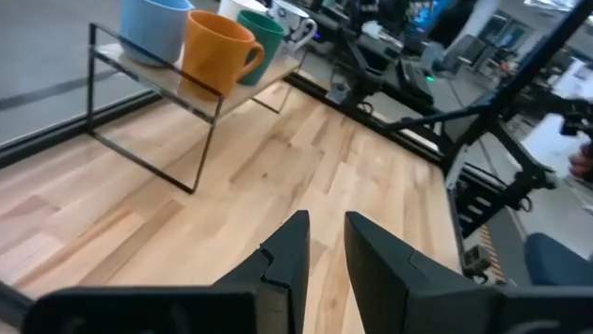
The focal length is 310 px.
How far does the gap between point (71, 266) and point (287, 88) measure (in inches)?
29.24

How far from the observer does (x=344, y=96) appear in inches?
39.74

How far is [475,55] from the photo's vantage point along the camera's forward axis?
4149mm

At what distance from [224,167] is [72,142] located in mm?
237

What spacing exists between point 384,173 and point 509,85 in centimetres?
41.0

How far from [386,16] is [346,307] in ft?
2.24

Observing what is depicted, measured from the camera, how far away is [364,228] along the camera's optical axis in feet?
0.29

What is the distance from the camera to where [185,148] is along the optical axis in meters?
0.56

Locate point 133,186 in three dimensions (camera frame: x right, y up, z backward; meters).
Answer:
(-0.243, -0.029, -0.453)

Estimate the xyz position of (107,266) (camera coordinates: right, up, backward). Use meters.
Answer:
(-0.222, -0.117, -0.356)

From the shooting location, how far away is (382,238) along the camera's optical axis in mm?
81

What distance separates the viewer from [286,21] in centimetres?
61.4

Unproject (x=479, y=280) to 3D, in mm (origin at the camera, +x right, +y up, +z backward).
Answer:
(360, -224, -587)

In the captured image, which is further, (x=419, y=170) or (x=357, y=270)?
(x=419, y=170)

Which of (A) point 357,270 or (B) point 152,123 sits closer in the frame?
(A) point 357,270

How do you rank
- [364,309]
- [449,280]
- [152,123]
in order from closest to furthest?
[449,280]
[364,309]
[152,123]

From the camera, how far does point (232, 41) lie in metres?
0.37

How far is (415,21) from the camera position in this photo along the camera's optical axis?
30.08 inches

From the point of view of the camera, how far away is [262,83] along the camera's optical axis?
1.822ft

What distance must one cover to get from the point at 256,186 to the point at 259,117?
25.0 cm

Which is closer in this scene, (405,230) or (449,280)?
(449,280)

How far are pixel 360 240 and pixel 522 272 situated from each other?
239.8cm

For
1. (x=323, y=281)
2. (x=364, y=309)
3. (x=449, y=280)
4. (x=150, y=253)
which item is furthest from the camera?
(x=323, y=281)
